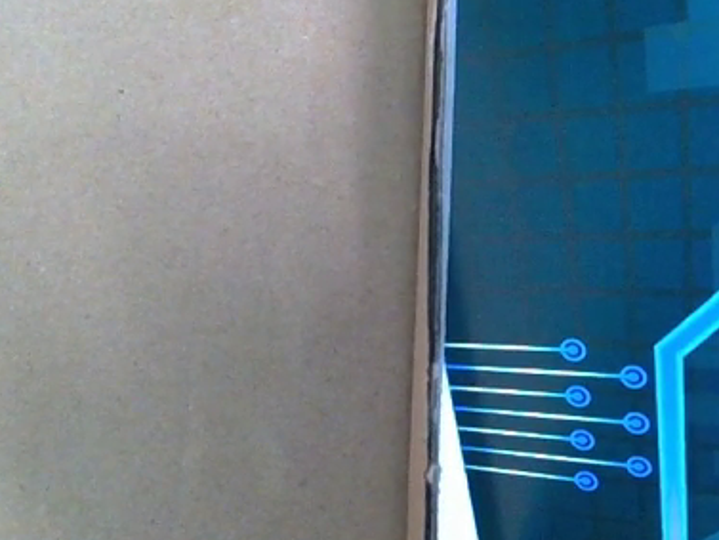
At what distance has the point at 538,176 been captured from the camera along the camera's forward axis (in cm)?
45.6

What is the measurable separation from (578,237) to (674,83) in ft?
0.346

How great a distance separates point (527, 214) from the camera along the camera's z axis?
1.539 ft

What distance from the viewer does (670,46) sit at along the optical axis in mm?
392

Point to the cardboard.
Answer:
(102, 260)

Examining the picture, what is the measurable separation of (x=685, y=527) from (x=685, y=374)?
127 millimetres

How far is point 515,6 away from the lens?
42.4 cm

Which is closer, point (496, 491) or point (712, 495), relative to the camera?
point (712, 495)

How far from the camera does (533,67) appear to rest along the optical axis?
1.415ft

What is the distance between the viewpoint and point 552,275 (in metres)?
0.478

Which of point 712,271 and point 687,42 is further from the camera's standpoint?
point 712,271

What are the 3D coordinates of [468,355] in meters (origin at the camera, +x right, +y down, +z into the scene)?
(0.079, 0.063, 0.535)

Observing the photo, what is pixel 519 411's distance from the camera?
0.533 metres

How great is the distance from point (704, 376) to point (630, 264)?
0.288 ft

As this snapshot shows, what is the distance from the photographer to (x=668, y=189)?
1.381 feet

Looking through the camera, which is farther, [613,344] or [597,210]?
[613,344]

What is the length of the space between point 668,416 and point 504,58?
252 millimetres

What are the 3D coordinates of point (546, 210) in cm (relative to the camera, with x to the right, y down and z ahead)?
(11.6, -3.6, 46.2)
